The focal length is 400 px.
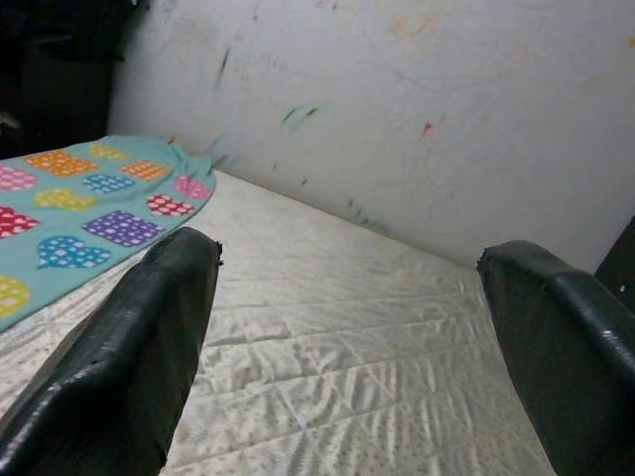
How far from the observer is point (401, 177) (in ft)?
4.271

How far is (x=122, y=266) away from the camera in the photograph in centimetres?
74.7

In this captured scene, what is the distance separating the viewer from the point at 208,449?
19.10 inches

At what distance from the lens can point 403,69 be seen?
120.5 cm

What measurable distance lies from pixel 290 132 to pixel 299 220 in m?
0.315

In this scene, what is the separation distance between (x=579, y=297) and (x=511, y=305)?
0.020 m

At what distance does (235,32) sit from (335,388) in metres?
1.112

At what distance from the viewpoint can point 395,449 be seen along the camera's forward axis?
1.886 feet

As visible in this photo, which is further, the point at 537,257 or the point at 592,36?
the point at 592,36

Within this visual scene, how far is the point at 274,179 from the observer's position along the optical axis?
1388mm

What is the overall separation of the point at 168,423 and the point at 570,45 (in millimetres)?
1360

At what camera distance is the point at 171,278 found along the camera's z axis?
72 millimetres

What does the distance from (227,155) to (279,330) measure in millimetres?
835

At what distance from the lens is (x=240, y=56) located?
128.4 centimetres

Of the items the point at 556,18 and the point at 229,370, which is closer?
the point at 229,370

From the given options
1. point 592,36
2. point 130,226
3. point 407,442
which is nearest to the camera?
point 407,442

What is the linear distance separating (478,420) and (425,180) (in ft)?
2.552

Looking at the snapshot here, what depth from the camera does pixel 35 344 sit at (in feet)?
1.768

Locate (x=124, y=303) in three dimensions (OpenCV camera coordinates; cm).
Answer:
(-3.0, 1.1, 6.4)

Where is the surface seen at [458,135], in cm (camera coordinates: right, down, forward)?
(43.2, -29.8, 123.0)

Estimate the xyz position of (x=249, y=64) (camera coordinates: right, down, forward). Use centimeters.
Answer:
(-21.5, -53.7, 128.8)

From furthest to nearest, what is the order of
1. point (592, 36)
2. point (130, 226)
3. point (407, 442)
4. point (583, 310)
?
point (592, 36) → point (130, 226) → point (407, 442) → point (583, 310)

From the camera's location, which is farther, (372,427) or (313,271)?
(313,271)
